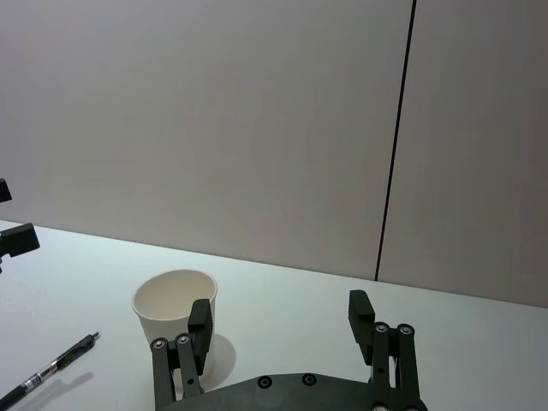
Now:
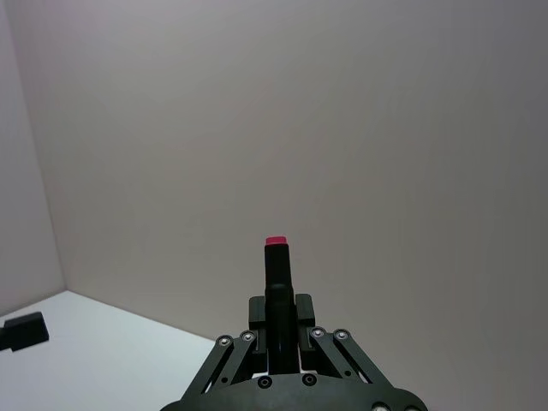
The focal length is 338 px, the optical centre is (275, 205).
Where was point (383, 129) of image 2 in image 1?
[268, 66]
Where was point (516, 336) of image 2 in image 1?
[358, 220]
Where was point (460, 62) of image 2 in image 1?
[323, 15]
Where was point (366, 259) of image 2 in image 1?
[258, 172]
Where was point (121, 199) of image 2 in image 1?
[23, 129]
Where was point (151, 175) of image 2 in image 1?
[56, 104]
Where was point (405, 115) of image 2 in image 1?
[285, 55]
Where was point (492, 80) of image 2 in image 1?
[344, 31]
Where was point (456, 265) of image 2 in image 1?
[322, 172]
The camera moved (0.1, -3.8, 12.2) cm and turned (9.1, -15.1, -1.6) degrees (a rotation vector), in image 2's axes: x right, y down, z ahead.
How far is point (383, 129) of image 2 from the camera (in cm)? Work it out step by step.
Match in image 1: (268, 66)
Lens distortion: small
With the camera's turn undone = (268, 66) rotated by (-9.1, 15.1, 1.6) degrees = (360, 124)
Disparity in x = 360 - 383 = -23 px
Pixels from centre = 360 - 275 = 85 px
Depth = (focal length * move right - pixels from centre * move ahead) / disparity = (338 * 0.1 - 85 * 12.2) / (-23) = (33.8 - 1037) / (-23) = -1003.2 / (-23) = 43.6 cm
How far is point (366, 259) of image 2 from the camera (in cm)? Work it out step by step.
Match in image 1: (258, 172)
Lens distortion: small
With the camera's turn undone = (258, 172) rotated by (-9.1, 15.1, 1.6) degrees = (348, 227)
Disparity in y = 227 - 259 = -32 px
Pixels from centre = 227 - 205 = 22 px
Depth = (focal length * move down - pixels from centre * move ahead) / disparity = (338 * (-3.8) - 22 * 12.2) / (-32) = (-1284.4 - 268.4) / (-32) = -1552.8 / (-32) = 48.5 cm
